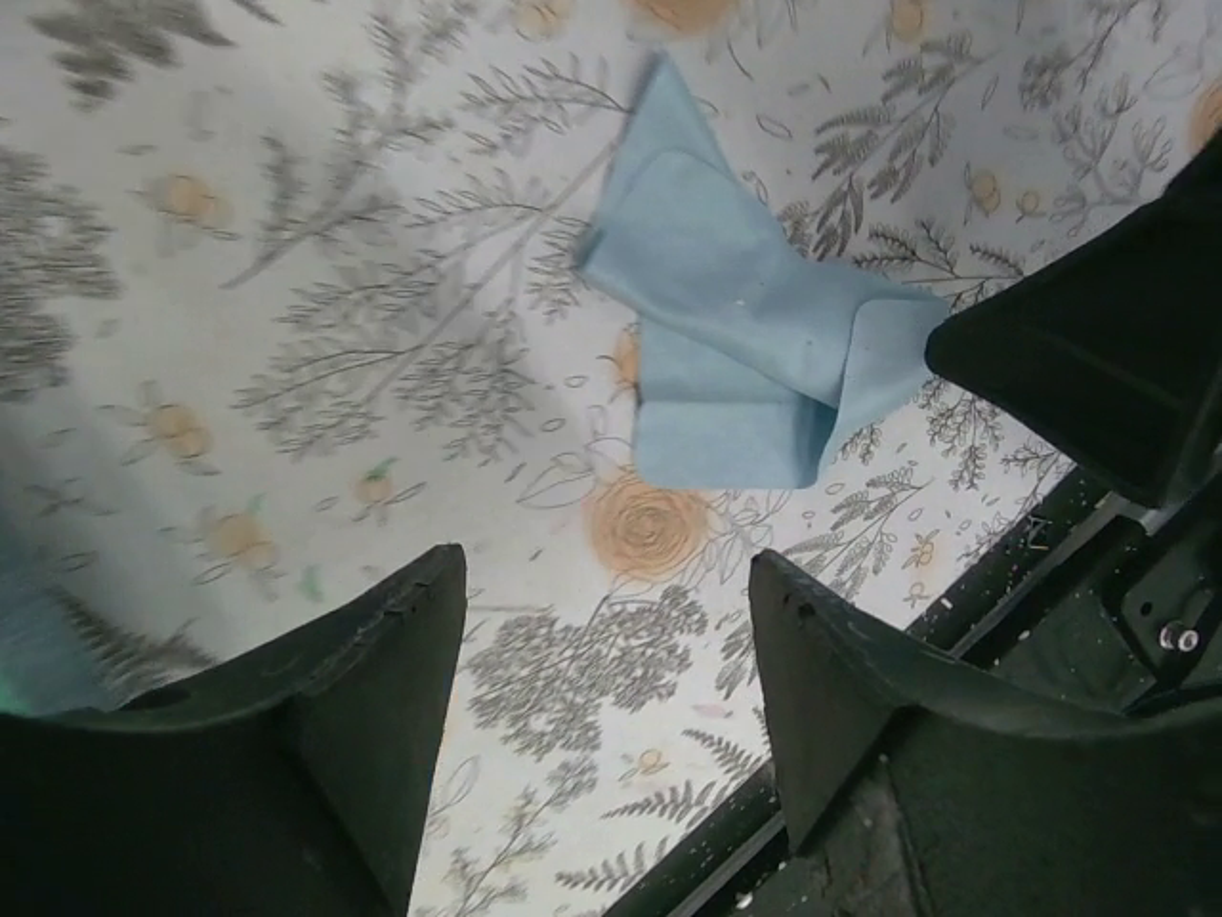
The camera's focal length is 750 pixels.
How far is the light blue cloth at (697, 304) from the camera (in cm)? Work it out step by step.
Real span ≈ 10.7 cm
Edges: (596, 215), (846, 436)
Span in the image = sqrt((846 - 596)^2 + (436 - 215)^2) = 334 px
Depth = focal length * real span / span in the image = 750 * 10.7 / 334 = 24.0 cm
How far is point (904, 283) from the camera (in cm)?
25.4
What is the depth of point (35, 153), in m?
0.18
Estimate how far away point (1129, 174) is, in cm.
26.6
